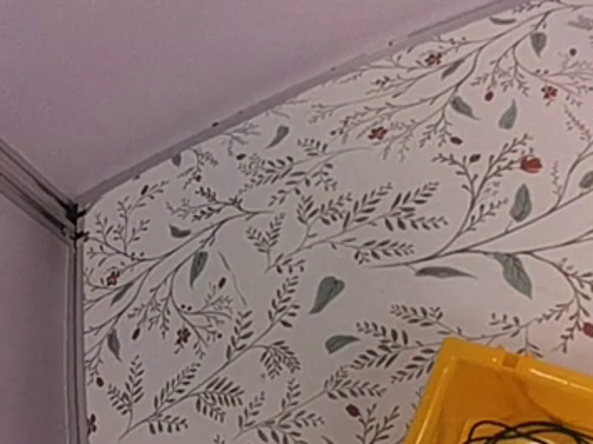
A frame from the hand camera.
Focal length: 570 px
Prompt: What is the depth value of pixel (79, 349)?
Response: Depth: 464 millimeters.

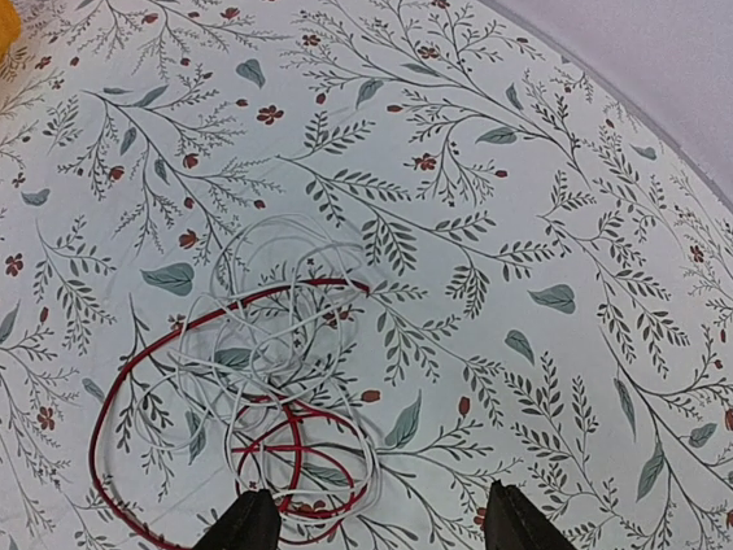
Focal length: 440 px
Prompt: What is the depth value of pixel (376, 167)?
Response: Depth: 269 millimeters.

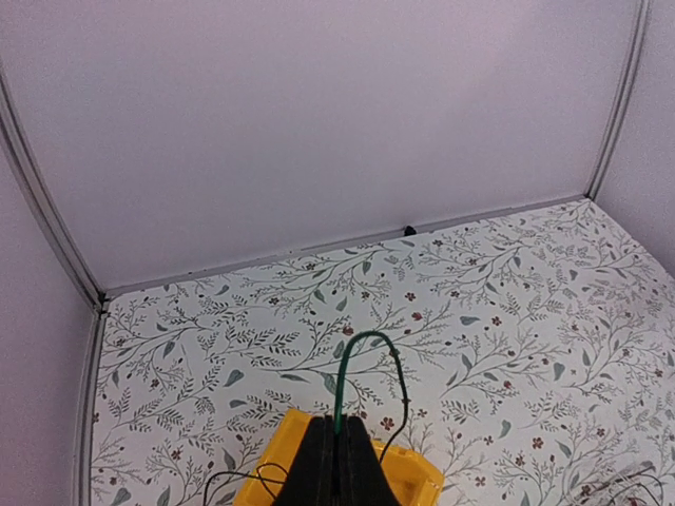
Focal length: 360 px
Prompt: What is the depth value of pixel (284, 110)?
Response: Depth: 488 millimeters.

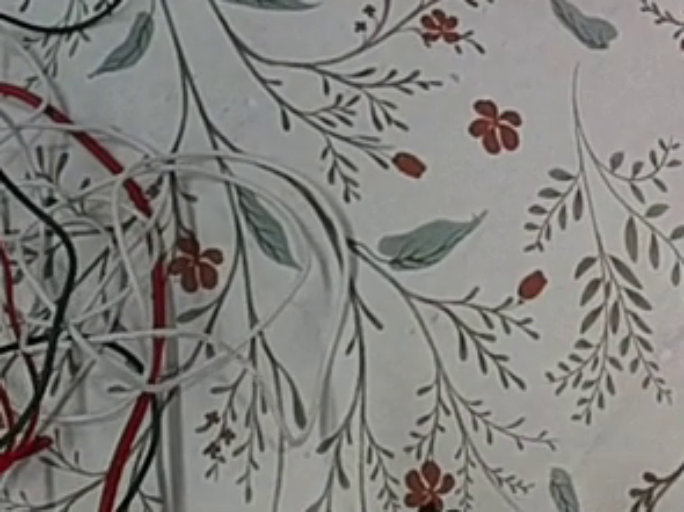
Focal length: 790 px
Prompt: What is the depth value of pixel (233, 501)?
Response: Depth: 201 millimeters.

